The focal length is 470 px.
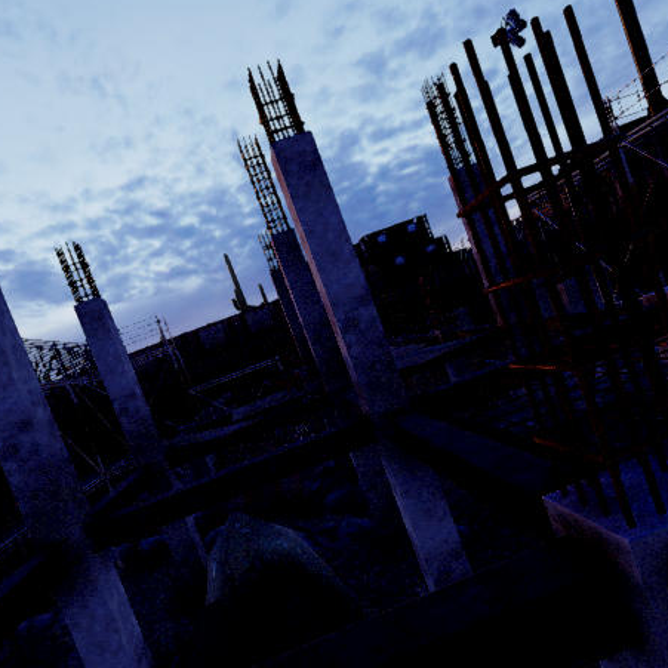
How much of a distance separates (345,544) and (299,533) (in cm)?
177

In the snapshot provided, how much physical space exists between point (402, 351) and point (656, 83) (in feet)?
30.7

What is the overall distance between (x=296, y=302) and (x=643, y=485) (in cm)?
992

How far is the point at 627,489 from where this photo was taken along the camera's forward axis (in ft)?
7.50

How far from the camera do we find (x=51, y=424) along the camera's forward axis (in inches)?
261

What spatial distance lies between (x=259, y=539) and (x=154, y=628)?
4446 mm

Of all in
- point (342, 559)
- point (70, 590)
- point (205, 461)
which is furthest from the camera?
point (205, 461)

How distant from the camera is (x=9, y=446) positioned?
614 centimetres

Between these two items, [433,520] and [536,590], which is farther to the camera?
[433,520]

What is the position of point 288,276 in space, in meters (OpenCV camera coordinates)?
(-1.16, -1.39, 11.80)

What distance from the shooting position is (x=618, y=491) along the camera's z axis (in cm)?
197

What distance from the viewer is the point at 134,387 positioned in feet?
36.8

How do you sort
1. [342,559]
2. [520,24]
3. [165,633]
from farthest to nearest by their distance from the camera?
[520,24] > [342,559] > [165,633]

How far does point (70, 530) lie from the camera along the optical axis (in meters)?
6.17

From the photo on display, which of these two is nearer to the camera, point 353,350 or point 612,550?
point 612,550

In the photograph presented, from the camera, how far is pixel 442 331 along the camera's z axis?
17469 millimetres

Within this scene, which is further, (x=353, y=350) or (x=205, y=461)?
(x=205, y=461)

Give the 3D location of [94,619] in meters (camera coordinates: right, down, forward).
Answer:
(-3.35, 3.99, 6.15)

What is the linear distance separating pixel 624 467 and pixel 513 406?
1660 cm

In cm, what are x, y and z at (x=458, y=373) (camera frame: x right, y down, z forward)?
(449, 152, 1747)

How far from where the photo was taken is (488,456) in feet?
12.3

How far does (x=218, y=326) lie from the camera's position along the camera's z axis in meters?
38.0

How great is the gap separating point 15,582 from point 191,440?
24.2 ft
